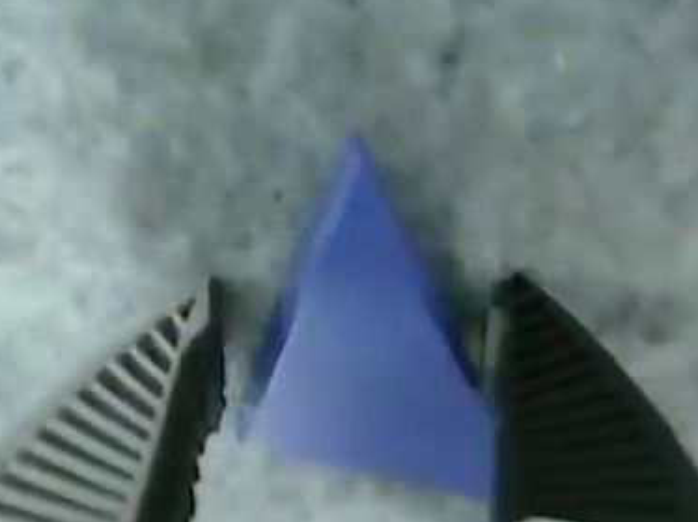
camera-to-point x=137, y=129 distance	3.9 inches
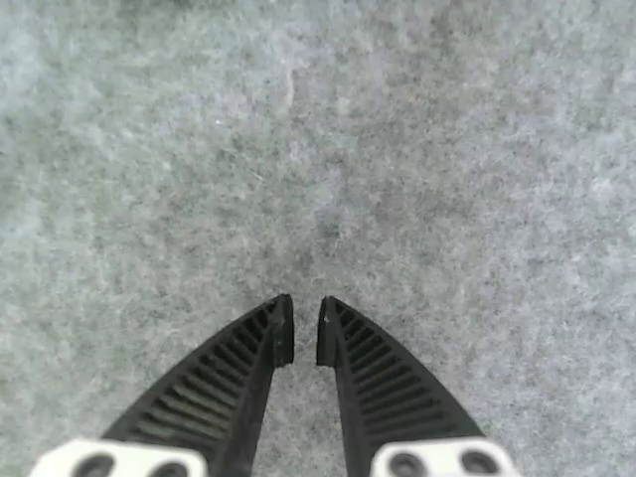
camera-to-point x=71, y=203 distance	4.7 inches
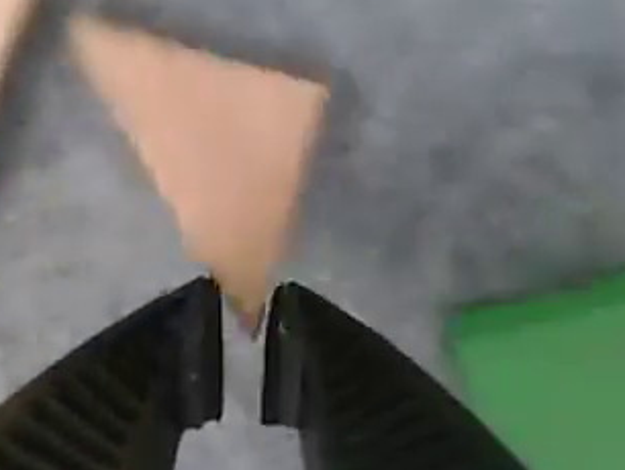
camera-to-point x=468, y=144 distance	5.1 inches
